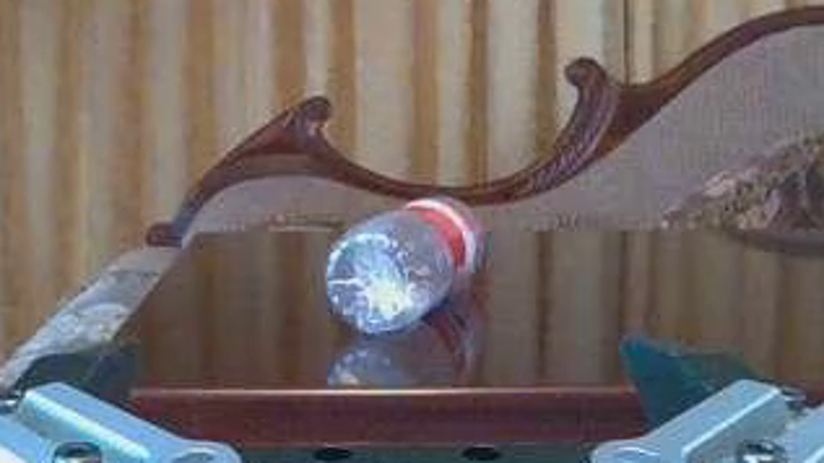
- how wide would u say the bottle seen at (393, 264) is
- roughly 6.1 centimetres
